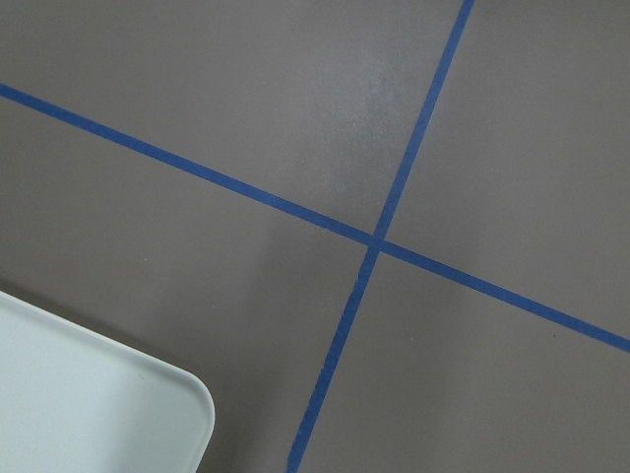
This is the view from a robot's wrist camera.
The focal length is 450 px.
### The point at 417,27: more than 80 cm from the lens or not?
no

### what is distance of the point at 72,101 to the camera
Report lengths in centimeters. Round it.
39

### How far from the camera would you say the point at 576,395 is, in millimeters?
365

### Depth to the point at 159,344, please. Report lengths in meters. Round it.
0.35

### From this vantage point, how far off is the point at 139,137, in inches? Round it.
15

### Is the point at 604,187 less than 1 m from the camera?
yes

